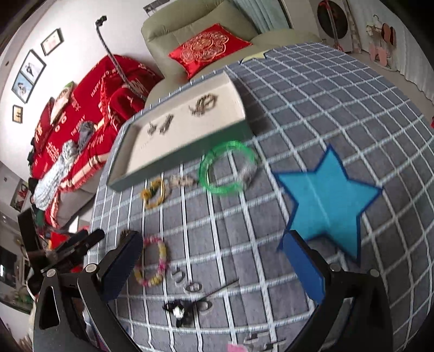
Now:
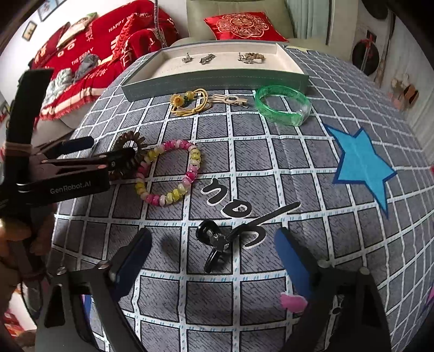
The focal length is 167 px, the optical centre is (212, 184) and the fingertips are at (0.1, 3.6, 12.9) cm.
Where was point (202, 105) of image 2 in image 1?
[163, 195]
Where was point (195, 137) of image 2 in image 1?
[162, 229]
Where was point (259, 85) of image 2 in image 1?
[207, 147]
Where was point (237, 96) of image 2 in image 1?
[188, 173]
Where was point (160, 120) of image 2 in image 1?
[140, 214]
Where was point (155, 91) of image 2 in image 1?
[132, 181]
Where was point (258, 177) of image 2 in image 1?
[205, 261]
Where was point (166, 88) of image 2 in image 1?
[138, 178]
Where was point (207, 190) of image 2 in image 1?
[174, 274]
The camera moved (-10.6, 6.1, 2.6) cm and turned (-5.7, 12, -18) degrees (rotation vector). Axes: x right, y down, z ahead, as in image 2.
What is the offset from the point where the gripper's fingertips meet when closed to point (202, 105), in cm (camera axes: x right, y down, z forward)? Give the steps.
Match in image 1: (163, 195)
Lens distortion: small
Corrected for the turn = (163, 195) rotated by (5.7, -12, 18) degrees = (124, 156)
Disparity in x = 124 − 202 = -78 px
Pixels from centre = 124 − 212 = -88 px
Depth = (focal length × move right − pixels from centre × move ahead) / disparity = (167 × (-10.6) − (-88) × 2.6) / (-78) = (-1770.2 − (-228.8)) / (-78) = -1541.4 / (-78) = 19.8 cm
Right of the camera ≈ -1.3 cm
Down from the camera ≈ -10.3 cm
Offset = (right, down, depth) − fingertips = (-1.3, -10.3, 19.8) − (0.1, 3.6, 12.9) = (-1.4, -13.9, 6.9) cm
Between the fingers? no
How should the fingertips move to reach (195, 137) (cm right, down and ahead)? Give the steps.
Match in image 1: (162, 229)
Lens distortion: small
Corrected for the turn = (162, 229) rotated by (5.7, -12, 18) degrees = (112, 191)
Disparity in x = 112 − 195 = -83 px
Pixels from centre = 112 − 212 = -100 px
Depth = (focal length × move right − pixels from centre × move ahead) / disparity = (167 × (-10.6) − (-100) × 2.6) / (-83) = (-1770.2 − (-260)) / (-83) = -1510.2 / (-83) = 18.2 cm
Right of the camera ≈ -1.9 cm
Down from the camera ≈ -5.4 cm
Offset = (right, down, depth) − fingertips = (-1.9, -5.4, 18.2) − (0.1, 3.6, 12.9) = (-2.0, -9.0, 5.3) cm
Between the fingers? no
